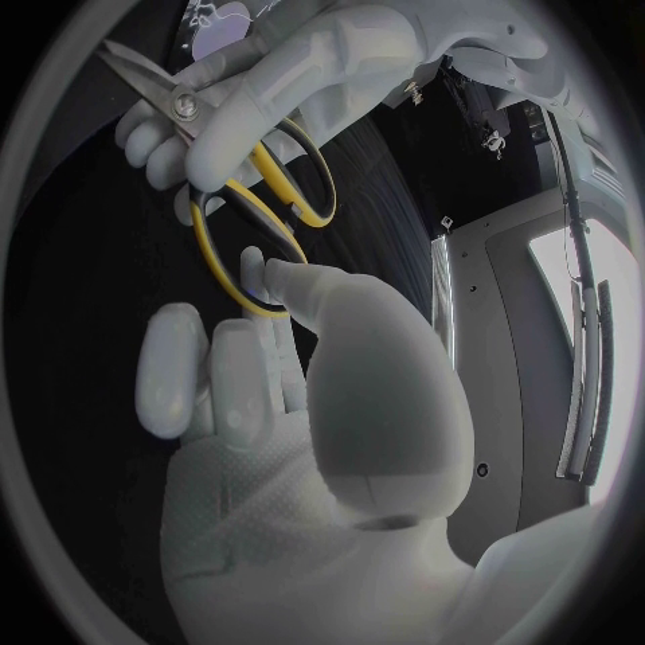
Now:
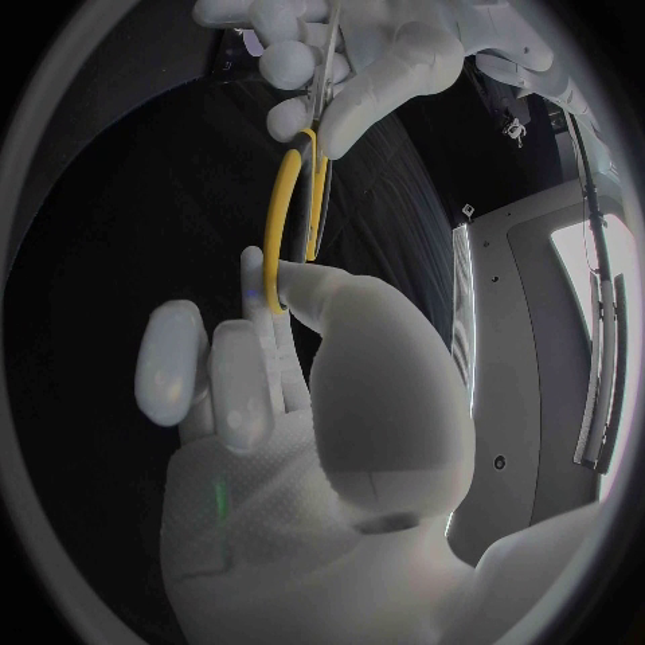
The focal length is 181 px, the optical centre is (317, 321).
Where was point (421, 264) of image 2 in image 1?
[398, 276]
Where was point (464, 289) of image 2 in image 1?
[442, 299]
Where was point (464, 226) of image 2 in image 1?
[442, 238]
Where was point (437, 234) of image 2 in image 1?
[415, 247]
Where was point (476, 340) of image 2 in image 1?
[454, 351]
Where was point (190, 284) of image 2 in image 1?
[154, 303]
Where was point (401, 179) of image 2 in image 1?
[379, 192]
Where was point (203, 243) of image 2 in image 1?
[168, 261]
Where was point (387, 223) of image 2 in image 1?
[363, 237]
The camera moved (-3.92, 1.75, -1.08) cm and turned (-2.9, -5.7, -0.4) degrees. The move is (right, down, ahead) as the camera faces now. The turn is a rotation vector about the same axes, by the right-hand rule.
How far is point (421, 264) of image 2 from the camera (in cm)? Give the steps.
Same point in image 1: (398, 276)
Lens distortion: too large to triangulate
Estimated depth ≈ 112.1 cm
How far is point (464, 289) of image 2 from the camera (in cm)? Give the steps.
Same point in image 1: (442, 299)
Lens distortion: too large to triangulate
Estimated depth ≈ 157.3 cm
